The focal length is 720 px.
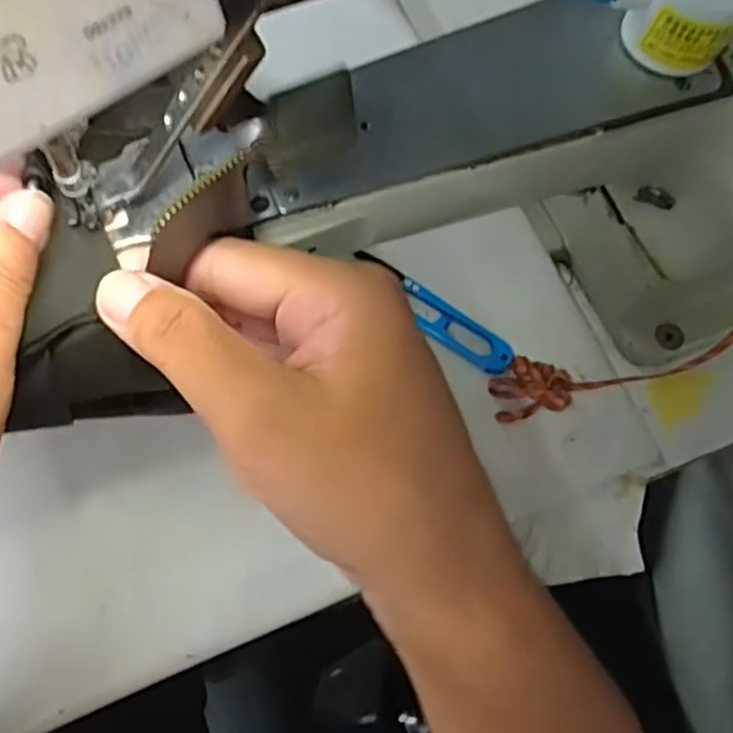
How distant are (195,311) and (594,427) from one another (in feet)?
0.760

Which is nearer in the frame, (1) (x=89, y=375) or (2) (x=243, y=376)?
(2) (x=243, y=376)

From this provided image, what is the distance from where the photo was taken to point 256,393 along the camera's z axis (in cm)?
18.4

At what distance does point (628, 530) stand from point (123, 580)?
255mm

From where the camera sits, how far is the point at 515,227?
0.398 m

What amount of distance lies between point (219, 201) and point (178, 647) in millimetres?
204

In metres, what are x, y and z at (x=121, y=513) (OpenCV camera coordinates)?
(-0.114, 0.069, 0.326)

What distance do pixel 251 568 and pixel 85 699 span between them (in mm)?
89

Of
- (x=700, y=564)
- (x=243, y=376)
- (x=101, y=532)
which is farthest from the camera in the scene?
(x=700, y=564)

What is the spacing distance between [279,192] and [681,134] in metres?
0.152

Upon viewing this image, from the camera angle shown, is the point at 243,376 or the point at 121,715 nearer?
the point at 243,376

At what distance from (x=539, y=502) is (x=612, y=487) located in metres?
0.048

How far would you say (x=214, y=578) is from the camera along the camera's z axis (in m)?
0.323

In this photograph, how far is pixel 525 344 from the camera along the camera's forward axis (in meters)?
0.381

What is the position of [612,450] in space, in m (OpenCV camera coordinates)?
(0.120, 0.041, 0.358)

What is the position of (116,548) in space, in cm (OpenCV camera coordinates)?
(-11.5, 8.4, 32.1)

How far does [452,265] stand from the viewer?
0.403m

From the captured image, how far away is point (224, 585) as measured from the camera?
1.058ft

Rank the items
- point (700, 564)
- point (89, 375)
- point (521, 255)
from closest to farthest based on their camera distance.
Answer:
point (89, 375) < point (521, 255) < point (700, 564)

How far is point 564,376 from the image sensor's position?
355mm

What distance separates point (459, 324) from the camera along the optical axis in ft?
1.230

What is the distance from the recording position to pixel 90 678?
30.3 cm

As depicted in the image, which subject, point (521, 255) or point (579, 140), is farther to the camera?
point (521, 255)
